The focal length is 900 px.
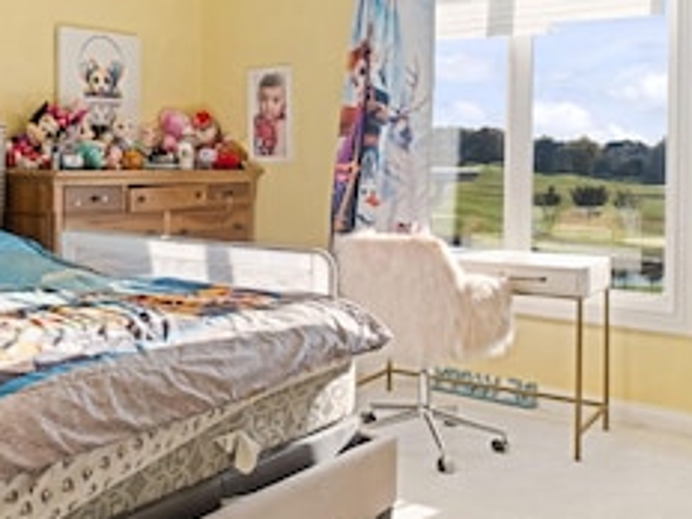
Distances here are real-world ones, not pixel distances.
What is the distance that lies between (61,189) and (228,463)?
78.1 inches

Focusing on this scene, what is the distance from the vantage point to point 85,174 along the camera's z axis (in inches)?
152

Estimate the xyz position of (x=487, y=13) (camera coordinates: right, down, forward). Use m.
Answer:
(0.66, -1.19, 4.37)

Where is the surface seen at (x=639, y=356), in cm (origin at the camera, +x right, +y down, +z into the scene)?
(121, 39, 419)

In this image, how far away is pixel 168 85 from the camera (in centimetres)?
496

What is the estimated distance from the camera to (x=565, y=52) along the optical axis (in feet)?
13.9

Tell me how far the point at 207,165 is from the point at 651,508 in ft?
8.11

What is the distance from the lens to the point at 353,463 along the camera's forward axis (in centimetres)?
258

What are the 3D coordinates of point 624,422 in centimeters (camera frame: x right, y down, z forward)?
(114, 67, 421)

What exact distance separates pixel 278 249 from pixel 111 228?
4.73 ft

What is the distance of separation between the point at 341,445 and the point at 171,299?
629 millimetres

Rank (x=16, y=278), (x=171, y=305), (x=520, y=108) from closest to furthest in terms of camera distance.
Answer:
(x=171, y=305) < (x=16, y=278) < (x=520, y=108)

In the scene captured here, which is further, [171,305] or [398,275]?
[398,275]

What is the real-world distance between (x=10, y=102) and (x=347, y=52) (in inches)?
69.2

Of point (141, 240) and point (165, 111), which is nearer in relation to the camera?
point (141, 240)

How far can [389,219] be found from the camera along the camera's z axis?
4.57m

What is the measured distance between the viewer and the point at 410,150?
4.53 metres

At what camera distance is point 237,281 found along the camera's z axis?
2958mm

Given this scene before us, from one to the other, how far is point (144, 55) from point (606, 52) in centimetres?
233

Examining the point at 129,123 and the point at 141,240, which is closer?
the point at 141,240

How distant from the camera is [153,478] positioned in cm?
196

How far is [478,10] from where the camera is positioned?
4.39 m

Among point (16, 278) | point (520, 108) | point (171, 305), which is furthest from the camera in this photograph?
point (520, 108)
